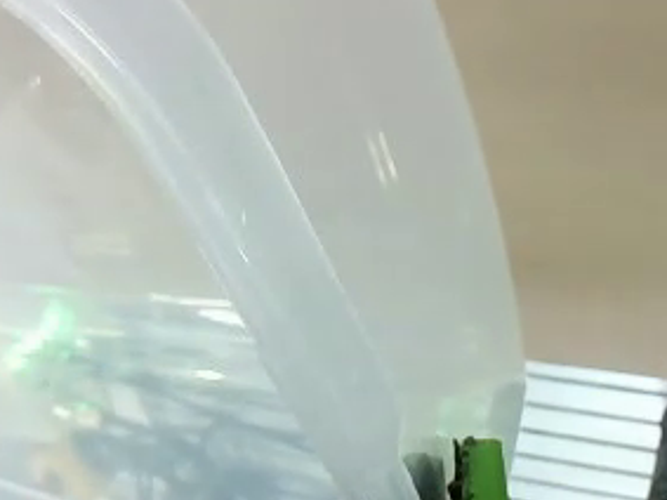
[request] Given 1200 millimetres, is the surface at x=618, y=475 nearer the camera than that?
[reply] yes
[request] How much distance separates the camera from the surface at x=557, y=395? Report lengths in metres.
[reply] Its depth is about 0.608 metres.
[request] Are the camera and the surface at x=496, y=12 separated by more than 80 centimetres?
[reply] no
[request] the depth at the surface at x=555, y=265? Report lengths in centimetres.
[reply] Around 36.9 centimetres.
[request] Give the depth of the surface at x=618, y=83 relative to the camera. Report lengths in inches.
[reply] Approximately 12.1 inches.
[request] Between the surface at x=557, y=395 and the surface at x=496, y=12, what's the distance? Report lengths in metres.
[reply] 0.370 metres
